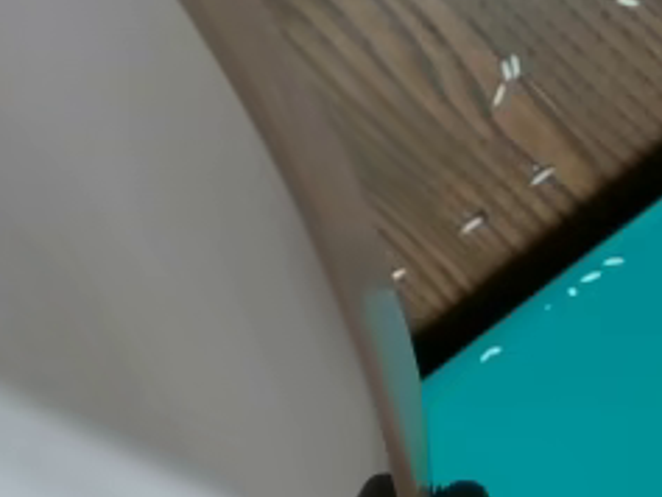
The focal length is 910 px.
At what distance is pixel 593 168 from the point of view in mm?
247

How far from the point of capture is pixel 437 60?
224 mm

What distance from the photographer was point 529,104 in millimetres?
234

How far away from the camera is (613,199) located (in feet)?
0.835

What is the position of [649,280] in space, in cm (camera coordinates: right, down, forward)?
(9.7, 1.0, 26.8)

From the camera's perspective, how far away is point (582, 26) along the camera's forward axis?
0.221 meters

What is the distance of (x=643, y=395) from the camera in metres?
0.299

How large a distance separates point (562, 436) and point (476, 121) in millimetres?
128

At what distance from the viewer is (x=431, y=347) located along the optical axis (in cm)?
28.1

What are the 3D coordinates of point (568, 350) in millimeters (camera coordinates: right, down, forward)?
(75, 32, 283)

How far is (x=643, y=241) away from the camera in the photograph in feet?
0.850

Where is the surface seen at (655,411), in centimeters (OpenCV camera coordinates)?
(11.1, 5.6, 30.4)

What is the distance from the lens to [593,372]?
290 mm
